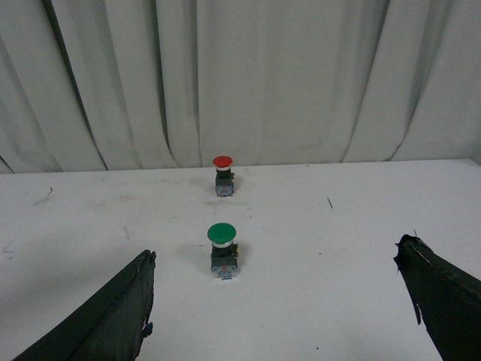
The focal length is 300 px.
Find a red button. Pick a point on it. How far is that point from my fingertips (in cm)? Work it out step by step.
Where the fingertips would meet: at (264, 251), depth ≈ 10.0 cm
Red button: at (222, 161), depth ≈ 57.3 cm
Forward = object depth - fingertip depth = 57.3 - 10.0 = 47.3 cm
Right of the fingertips ≈ -4.2 cm
Down from the fingertips ≈ -6.6 cm
Straight-line distance = sqrt(forward^2 + right^2 + down^2) = sqrt(47.3^2 + (-4.2)^2 + (-6.6)^2) = 47.9 cm
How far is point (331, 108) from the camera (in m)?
0.62
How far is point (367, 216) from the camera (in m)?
0.54
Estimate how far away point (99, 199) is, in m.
0.61
